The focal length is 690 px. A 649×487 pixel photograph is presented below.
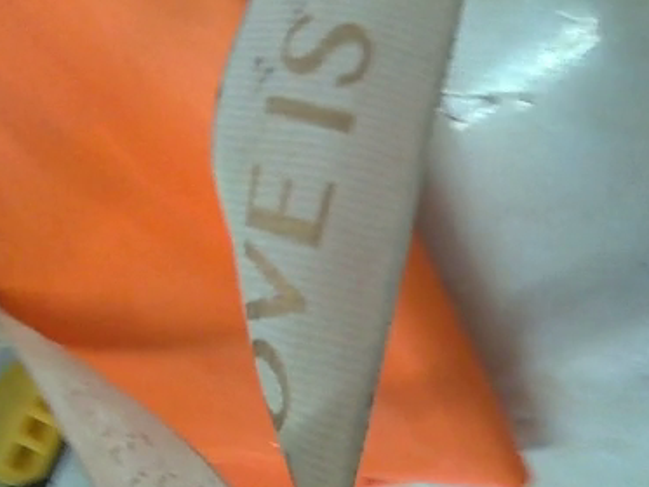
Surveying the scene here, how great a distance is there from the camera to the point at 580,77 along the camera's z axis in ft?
0.43

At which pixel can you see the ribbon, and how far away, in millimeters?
(329, 166), 69 millimeters

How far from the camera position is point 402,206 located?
0.07m

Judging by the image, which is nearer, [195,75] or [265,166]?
[265,166]

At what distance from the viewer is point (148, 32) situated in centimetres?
15.7

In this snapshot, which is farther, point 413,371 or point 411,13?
point 413,371

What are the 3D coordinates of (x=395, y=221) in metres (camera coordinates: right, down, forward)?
(0.007, -0.002, 0.069)

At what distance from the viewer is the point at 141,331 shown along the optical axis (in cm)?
21.1

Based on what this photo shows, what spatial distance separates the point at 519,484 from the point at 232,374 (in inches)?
3.40

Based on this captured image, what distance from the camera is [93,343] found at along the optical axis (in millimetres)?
227

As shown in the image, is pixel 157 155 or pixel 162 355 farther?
pixel 162 355

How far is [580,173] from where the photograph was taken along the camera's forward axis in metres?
0.14

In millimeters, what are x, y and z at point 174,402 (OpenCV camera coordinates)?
(-49, 52, 219)

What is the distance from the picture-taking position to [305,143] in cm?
7.0

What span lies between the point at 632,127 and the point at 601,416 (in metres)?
0.07

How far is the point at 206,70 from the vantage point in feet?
0.50

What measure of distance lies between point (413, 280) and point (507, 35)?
5.4 cm
